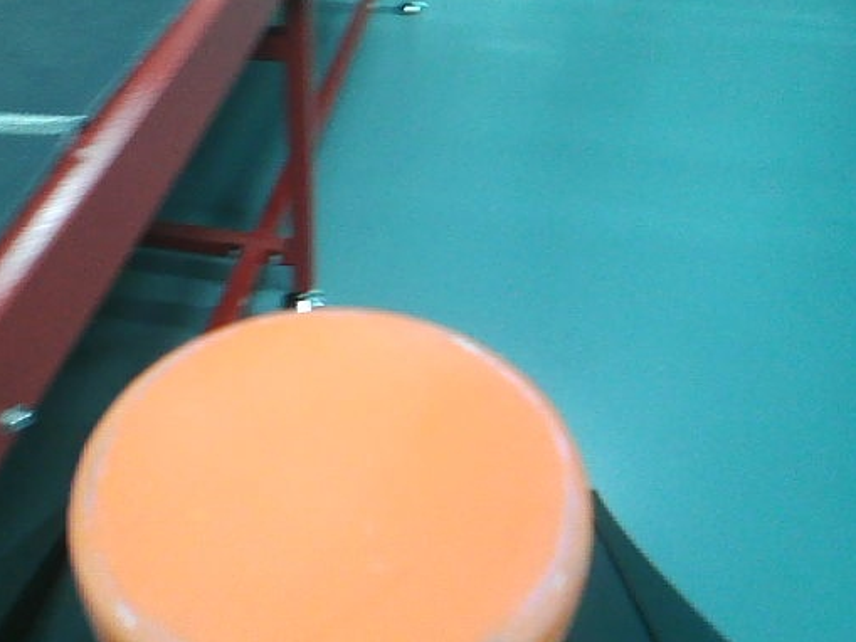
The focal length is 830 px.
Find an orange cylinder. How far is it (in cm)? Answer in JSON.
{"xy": [332, 516], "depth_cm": 8.1}
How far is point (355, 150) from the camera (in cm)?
216.4
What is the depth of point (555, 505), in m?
0.081
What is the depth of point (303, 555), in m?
0.077
